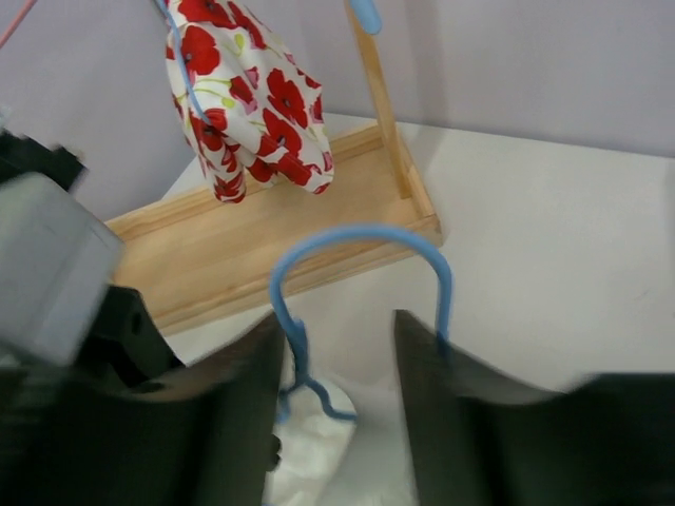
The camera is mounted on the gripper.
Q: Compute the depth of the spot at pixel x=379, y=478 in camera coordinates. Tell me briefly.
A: 44.2 centimetres, roughly.
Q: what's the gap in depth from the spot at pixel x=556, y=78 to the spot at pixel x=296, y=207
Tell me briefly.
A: The spot at pixel x=296, y=207 sits 14.1 centimetres further back.
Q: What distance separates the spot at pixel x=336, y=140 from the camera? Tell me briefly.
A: That's 67.8 centimetres.
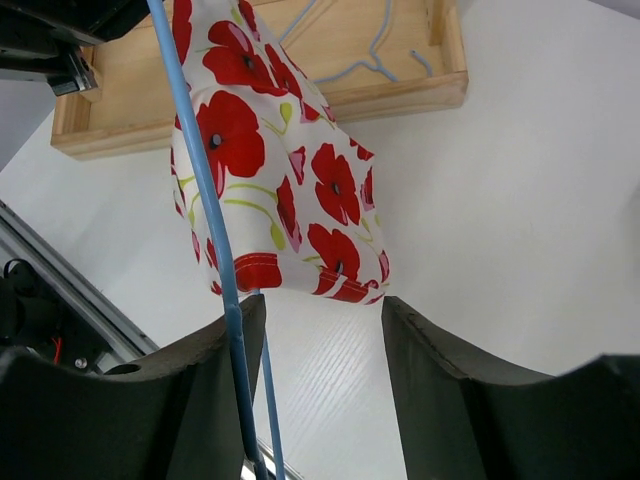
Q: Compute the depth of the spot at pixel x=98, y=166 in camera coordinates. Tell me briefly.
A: 57.9 centimetres, roughly.
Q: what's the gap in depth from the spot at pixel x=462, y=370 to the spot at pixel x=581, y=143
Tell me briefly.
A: The spot at pixel x=581, y=143 sits 39.6 centimetres further back.
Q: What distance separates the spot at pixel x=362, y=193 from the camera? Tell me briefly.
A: That's 32.4 centimetres.
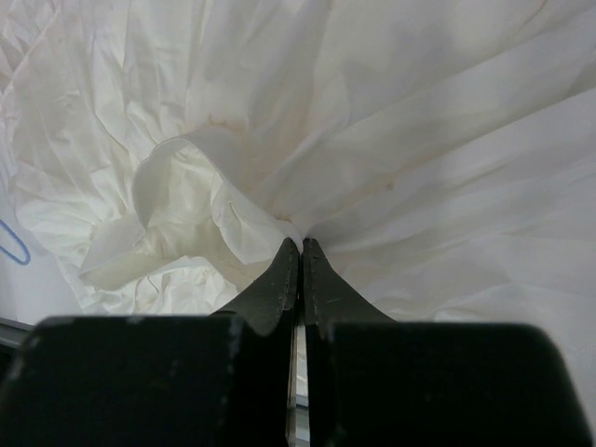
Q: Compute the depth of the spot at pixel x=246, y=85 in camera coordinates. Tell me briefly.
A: 21.9 centimetres, roughly.
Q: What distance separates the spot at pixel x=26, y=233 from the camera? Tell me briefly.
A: That's 38.0 centimetres.
